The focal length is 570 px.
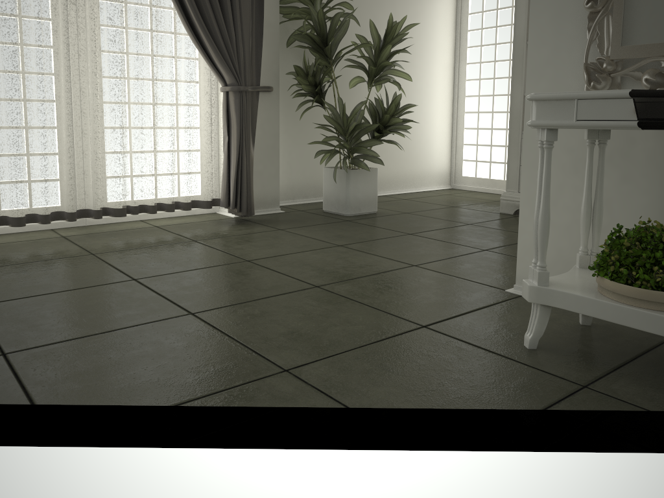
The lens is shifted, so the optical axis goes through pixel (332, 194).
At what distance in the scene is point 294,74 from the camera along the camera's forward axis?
4.50m

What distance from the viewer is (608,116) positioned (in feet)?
5.13

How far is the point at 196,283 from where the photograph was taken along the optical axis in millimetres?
2527

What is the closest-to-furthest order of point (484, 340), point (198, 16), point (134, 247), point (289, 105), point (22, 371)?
point (22, 371)
point (484, 340)
point (134, 247)
point (198, 16)
point (289, 105)

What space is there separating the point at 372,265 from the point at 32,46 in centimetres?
230

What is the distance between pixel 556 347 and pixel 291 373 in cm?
86

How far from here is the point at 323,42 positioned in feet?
13.6

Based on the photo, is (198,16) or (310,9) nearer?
(198,16)

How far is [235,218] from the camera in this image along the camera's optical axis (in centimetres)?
420

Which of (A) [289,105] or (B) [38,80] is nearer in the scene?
(B) [38,80]

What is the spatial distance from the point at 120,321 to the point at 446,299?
1.25 meters

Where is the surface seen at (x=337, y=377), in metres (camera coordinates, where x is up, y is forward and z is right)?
(-0.51, 1.60, 0.02)

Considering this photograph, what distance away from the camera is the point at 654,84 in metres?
1.94

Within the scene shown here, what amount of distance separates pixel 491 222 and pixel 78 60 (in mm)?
2965

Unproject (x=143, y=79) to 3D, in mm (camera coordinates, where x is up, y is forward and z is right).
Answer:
(751, 3722, -1225)

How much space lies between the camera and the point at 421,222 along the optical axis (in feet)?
13.5

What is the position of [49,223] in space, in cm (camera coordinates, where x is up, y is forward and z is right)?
(-17, 339, -167)

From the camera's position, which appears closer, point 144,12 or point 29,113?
point 29,113

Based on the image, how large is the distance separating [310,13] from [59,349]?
3273 millimetres

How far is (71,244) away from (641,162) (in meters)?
2.90

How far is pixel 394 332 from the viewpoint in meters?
1.95

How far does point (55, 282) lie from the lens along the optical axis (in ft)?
8.25

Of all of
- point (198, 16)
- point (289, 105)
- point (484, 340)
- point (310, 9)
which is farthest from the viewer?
point (289, 105)
